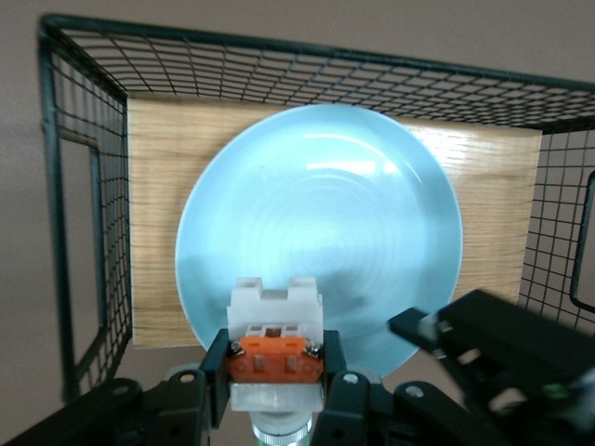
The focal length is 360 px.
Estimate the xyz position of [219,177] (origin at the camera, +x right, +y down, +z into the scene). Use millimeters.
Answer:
(-45, -28, 203)

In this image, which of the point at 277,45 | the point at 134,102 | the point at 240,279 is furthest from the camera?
the point at 134,102

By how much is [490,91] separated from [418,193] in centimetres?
8.1

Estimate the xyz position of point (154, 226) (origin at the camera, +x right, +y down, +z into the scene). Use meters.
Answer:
(-0.087, 0.000, 0.214)

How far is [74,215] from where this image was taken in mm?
343

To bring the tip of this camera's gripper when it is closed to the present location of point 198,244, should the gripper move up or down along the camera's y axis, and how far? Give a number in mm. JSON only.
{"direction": "up", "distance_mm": 52}

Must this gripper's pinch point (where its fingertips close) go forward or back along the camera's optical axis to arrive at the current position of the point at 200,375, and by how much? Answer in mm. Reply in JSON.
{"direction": "back", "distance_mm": 45}

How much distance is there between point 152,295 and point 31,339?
0.750ft

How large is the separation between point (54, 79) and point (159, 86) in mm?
81

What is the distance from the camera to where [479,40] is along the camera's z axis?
1.359 feet

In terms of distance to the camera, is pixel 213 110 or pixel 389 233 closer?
pixel 213 110

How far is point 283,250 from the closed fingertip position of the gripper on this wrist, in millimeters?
79

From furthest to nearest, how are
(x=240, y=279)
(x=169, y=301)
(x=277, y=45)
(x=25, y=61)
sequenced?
1. (x=25, y=61)
2. (x=169, y=301)
3. (x=240, y=279)
4. (x=277, y=45)

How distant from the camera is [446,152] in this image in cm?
25.3

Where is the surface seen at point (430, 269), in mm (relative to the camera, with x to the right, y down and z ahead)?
(91, 30, 250)

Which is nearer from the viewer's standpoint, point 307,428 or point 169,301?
point 307,428

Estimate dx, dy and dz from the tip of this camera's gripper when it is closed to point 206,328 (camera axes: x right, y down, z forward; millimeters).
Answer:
(-44, -3, 45)

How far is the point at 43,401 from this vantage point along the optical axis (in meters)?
0.364

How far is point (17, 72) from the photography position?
1.030 feet

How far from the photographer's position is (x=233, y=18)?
1.142 feet

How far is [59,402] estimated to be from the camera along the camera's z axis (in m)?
0.368

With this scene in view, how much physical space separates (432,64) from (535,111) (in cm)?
11.9

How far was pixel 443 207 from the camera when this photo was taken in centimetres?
23.9

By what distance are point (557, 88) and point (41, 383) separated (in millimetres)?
480

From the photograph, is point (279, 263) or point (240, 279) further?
point (279, 263)

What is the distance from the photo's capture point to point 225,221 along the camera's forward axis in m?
0.214

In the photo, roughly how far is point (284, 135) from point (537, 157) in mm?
200
